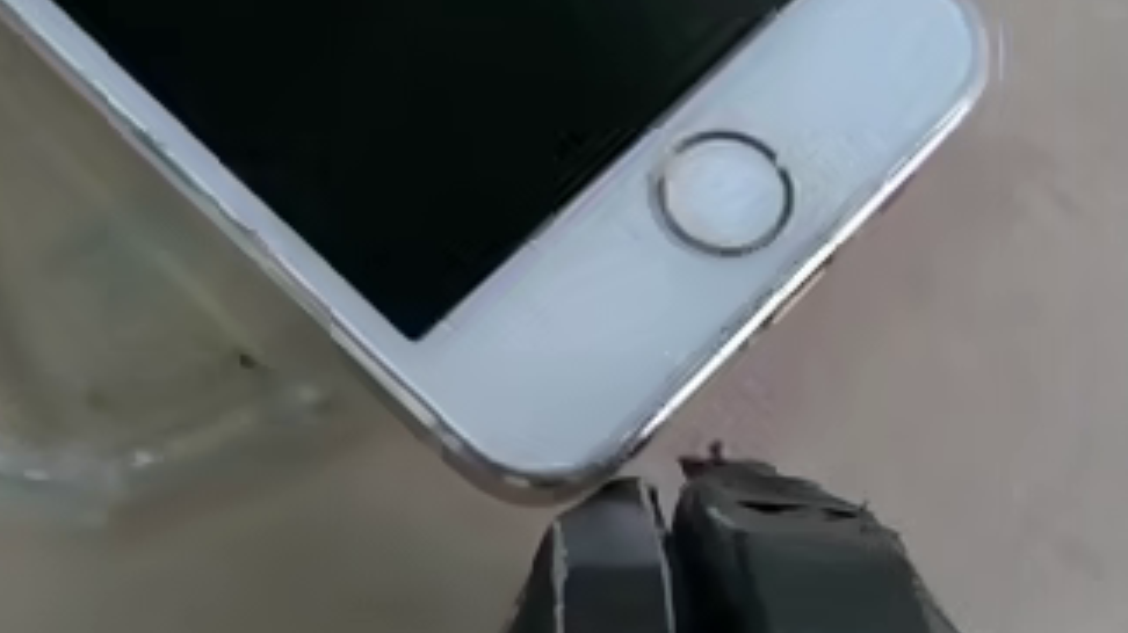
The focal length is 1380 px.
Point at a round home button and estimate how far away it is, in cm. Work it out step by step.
Pixel: (718, 189)
Edge pixels: (656, 194), (792, 194)
Size in the image = 792 − 656 = 136 px
Actual size ≈ 1.1 cm
Depth = focal length × actual size ÷ size in the image = 1380 × 1.1 ÷ 136 = 11.2 cm
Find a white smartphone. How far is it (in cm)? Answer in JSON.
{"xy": [534, 67], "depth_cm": 10.7}
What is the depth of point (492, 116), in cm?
10.6
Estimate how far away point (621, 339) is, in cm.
10.2
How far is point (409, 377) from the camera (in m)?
0.100
